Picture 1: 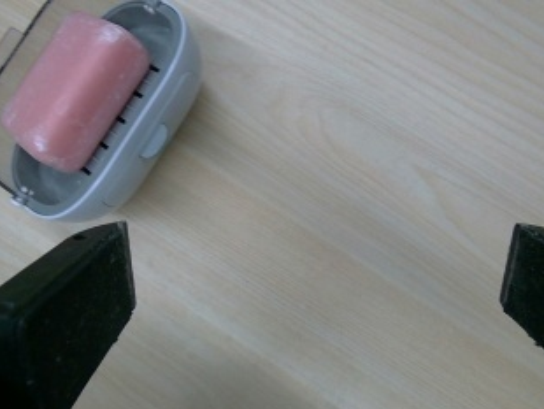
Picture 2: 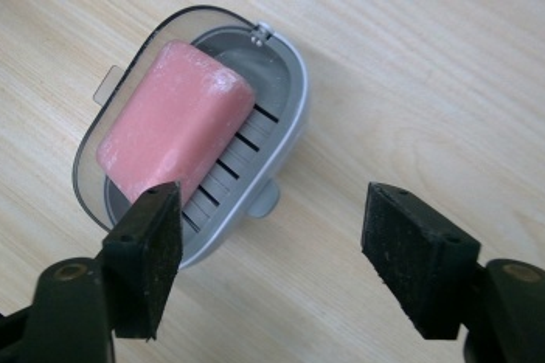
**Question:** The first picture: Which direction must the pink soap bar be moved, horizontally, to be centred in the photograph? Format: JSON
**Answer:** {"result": "right"}

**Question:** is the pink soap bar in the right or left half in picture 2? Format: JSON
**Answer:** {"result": "left"}

